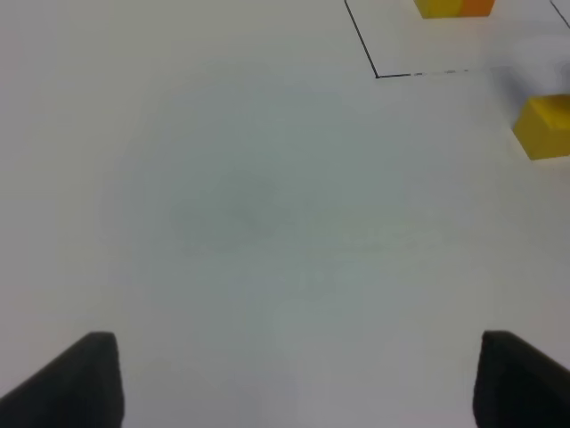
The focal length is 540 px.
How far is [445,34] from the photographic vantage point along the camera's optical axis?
1.797 feet

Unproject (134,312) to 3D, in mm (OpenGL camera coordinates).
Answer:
(-100, -68, -362)

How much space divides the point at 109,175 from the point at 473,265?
285 mm

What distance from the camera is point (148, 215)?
1.343 ft

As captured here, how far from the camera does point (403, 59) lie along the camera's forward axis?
1.716 feet

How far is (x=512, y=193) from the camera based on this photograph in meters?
0.43

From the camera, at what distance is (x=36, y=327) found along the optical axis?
35.4cm

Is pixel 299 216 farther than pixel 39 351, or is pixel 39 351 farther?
pixel 299 216

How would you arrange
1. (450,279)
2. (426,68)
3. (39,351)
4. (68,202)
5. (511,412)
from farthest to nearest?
(426,68)
(68,202)
(450,279)
(39,351)
(511,412)

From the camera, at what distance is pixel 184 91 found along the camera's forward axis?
0.49 m

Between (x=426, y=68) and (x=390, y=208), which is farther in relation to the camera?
(x=426, y=68)

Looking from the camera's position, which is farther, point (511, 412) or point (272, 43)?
point (272, 43)

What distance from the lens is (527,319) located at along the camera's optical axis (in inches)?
14.42

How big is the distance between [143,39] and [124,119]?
10.9 cm

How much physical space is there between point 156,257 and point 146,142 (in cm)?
11.3

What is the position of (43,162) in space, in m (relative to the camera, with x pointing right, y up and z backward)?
(-0.193, 0.039, -0.438)

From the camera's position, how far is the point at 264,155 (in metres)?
0.45

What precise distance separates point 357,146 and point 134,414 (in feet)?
0.87

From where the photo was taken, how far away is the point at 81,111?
1.551 feet

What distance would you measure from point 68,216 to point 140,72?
16.4cm

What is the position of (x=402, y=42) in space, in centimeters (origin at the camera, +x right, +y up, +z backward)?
(11.6, 16.6, -53.8)

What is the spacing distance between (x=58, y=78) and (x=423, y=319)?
379mm

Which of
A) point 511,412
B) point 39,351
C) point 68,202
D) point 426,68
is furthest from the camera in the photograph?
point 426,68
